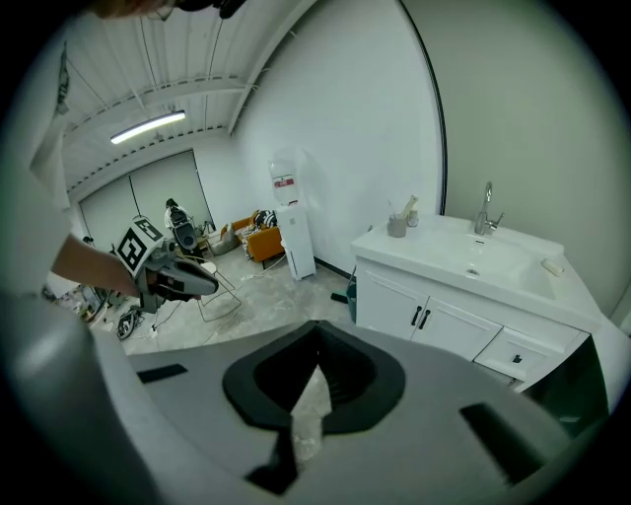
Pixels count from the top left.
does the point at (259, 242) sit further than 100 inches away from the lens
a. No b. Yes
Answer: a. No
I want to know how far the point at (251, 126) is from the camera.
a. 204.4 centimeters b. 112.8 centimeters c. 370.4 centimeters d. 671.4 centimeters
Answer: a. 204.4 centimeters
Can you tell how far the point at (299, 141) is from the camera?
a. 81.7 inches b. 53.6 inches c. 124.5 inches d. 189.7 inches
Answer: b. 53.6 inches
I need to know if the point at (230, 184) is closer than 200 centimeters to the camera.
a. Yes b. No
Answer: b. No
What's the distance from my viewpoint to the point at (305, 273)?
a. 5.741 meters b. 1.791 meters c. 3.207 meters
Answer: b. 1.791 meters
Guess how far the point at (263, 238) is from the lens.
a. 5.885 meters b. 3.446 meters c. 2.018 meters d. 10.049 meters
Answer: c. 2.018 meters
